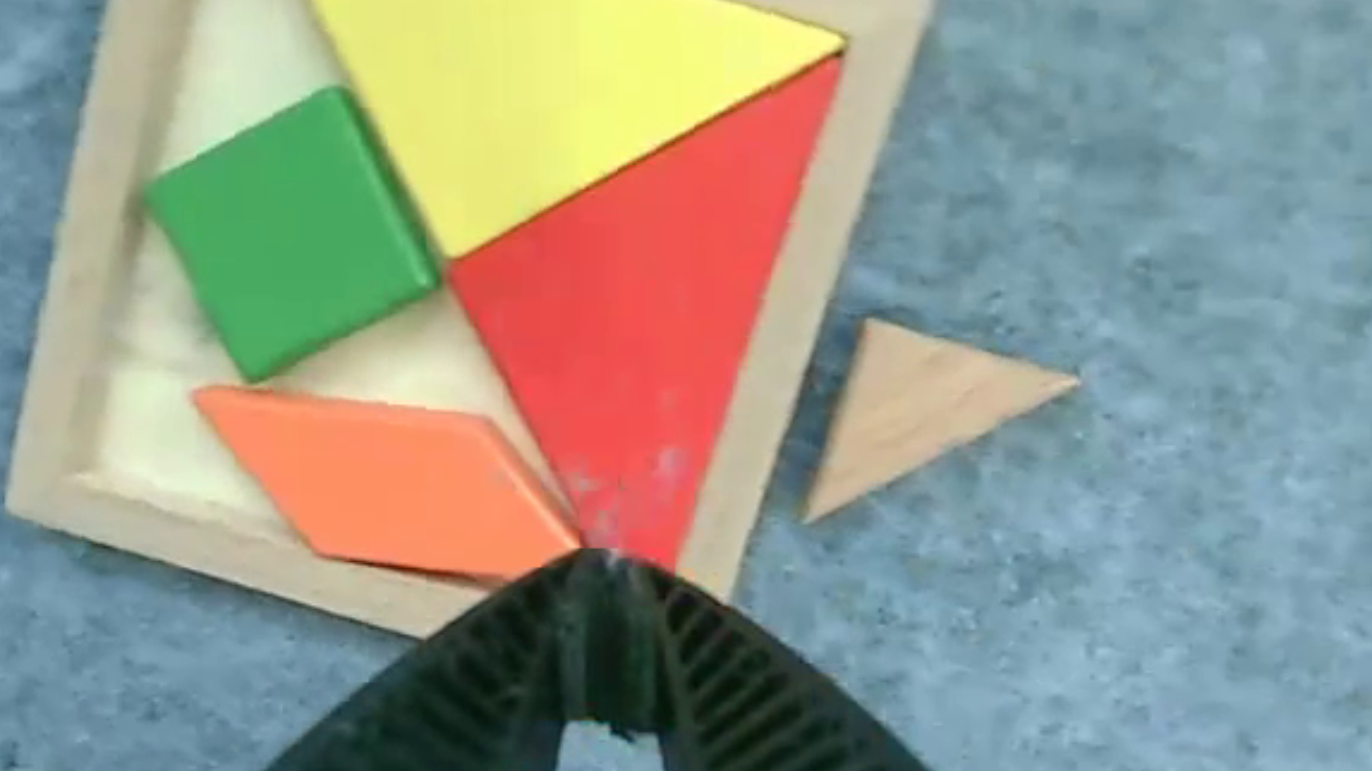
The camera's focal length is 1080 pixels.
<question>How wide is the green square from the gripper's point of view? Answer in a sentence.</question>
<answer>It's about 3.7 cm across.</answer>
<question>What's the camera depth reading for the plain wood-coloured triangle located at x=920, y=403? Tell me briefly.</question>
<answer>16.9 cm.</answer>
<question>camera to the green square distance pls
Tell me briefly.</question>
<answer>Looks like 16.8 cm.</answer>
